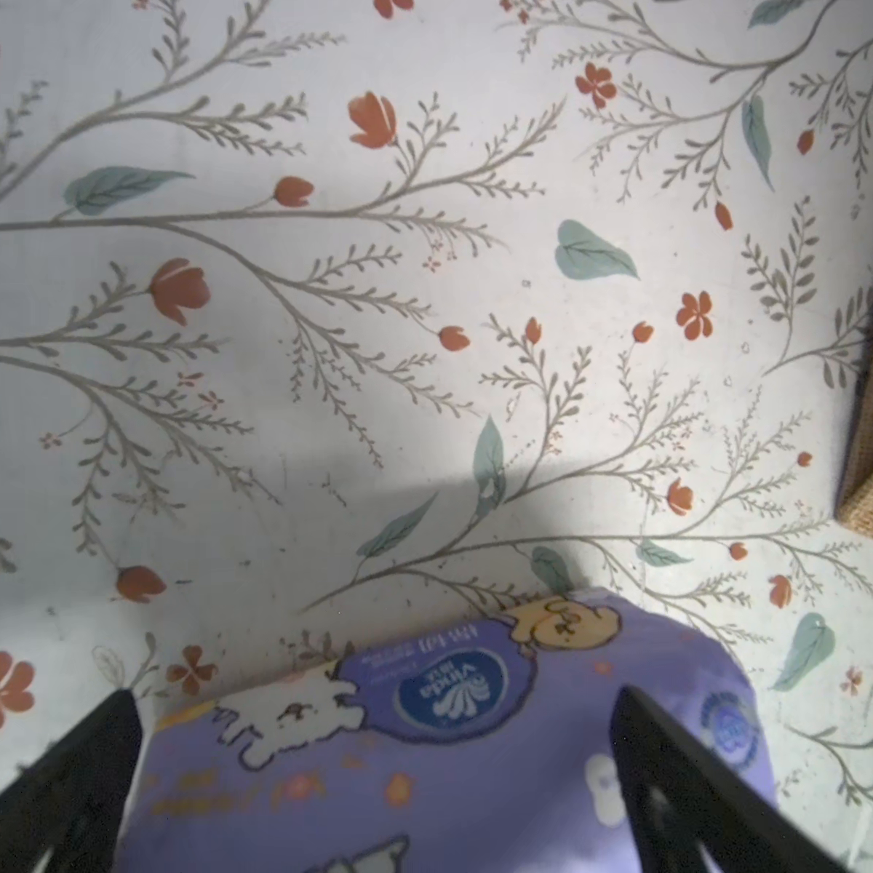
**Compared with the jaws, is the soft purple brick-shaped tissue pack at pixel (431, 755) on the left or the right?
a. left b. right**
b. right

